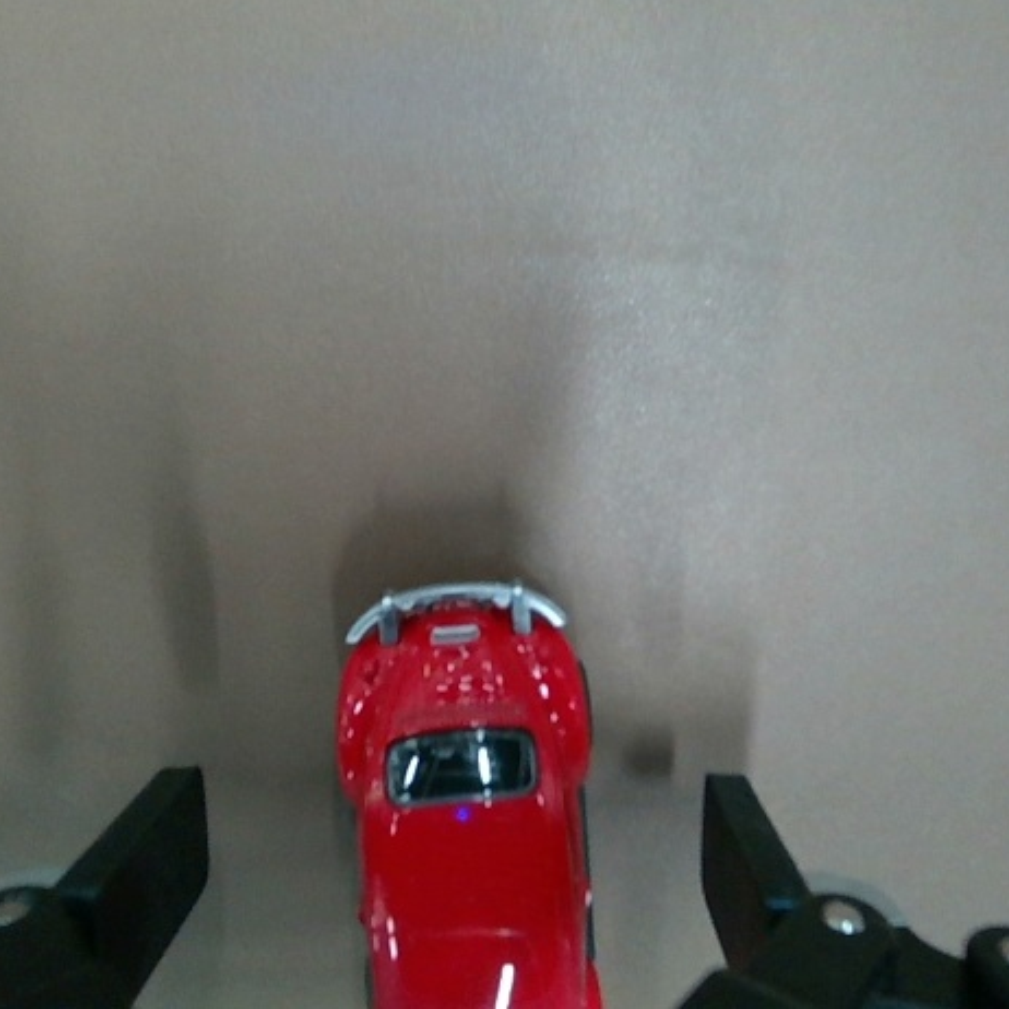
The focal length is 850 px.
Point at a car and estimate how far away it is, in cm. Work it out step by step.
Position in the image: (461, 730)
Edge pixels: (352, 802), (583, 793)
Apparent size = √((583 - 352)² + (802 - 793)²) = 231 px
True size ≈ 4.0 cm
Distance from the camera = focal length · true size / apparent size = 850 · 4.0 / 231 = 14.7 cm
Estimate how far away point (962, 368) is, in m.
0.165
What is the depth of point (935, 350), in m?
0.165
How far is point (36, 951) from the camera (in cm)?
9.9
